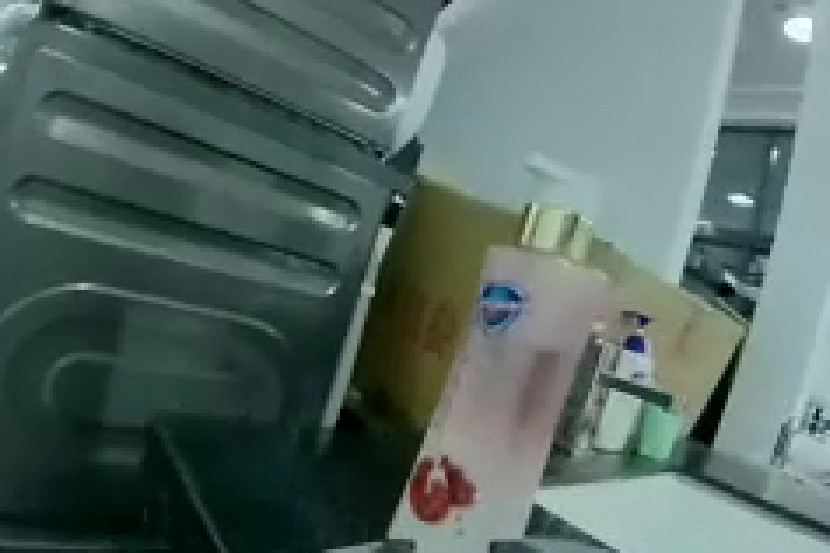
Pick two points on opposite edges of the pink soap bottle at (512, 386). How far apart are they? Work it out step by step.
Actual size ≈ 5.8 cm
Edge pixels: (453, 365), (561, 405)
Size in the image = √((561 - 453)² + (405 - 365)²) = 115 px
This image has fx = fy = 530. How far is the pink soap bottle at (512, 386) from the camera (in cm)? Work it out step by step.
Distance = focal length · actual size / size in the image = 530 · 5.8 / 115 = 26.7 cm
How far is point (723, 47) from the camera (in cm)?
126.7
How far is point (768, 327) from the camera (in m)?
1.78
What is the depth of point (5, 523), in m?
0.49
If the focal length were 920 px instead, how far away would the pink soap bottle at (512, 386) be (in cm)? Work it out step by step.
Distance = focal length · actual size / size in the image = 920 · 5.8 / 115 = 46.4 cm
